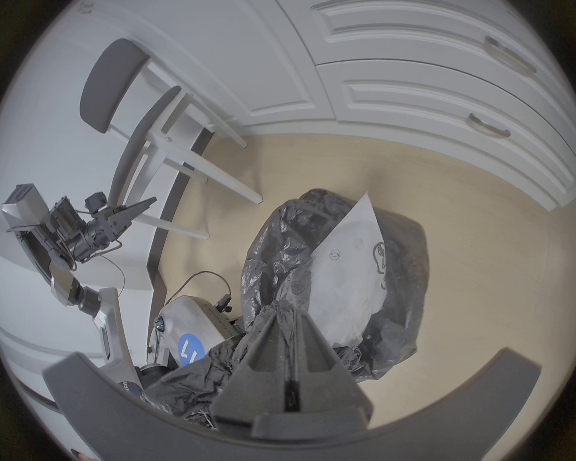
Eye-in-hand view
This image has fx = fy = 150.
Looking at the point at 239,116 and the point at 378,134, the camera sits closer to the point at 378,134.
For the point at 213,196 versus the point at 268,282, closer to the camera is the point at 268,282.
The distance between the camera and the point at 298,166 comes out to 532 mm.
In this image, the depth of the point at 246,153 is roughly 708 mm.
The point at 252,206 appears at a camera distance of 596 mm.
